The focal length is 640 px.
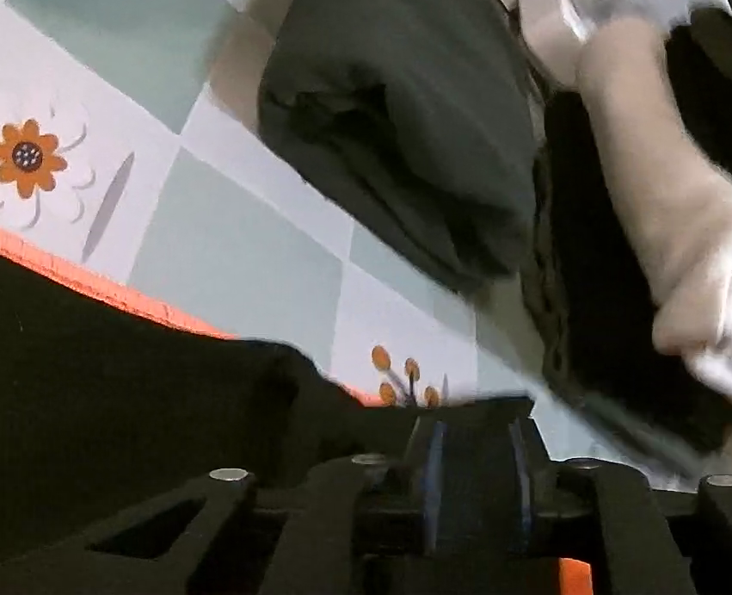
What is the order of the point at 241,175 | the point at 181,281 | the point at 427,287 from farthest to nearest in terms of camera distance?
the point at 427,287, the point at 241,175, the point at 181,281

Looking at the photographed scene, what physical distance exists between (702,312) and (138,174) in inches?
10.32

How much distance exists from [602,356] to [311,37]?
255 mm

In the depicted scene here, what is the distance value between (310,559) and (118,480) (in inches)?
4.79

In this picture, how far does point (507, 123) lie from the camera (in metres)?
0.327

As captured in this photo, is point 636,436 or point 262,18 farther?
point 636,436

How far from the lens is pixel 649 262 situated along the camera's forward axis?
333 mm

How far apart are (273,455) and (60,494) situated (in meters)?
0.075

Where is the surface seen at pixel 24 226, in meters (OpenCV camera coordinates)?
(-0.113, -0.022, 0.190)

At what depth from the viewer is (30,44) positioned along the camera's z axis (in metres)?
0.209

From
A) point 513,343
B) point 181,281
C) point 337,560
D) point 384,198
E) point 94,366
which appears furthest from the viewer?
point 513,343

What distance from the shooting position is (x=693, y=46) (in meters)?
0.395

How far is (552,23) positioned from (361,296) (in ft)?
1.280

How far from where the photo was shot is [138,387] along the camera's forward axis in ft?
0.620

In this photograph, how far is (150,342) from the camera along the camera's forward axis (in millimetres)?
196

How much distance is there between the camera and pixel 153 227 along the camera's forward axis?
23.0 cm

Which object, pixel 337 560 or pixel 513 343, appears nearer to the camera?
pixel 337 560

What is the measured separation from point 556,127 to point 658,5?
0.530 ft

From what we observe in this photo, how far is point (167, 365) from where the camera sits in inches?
7.77

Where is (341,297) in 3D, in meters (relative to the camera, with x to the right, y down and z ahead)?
(-0.011, 0.000, 0.296)

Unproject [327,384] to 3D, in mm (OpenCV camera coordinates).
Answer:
(-14, 31, 232)

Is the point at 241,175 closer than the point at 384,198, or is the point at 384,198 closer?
the point at 241,175

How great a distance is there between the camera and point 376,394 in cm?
28.8
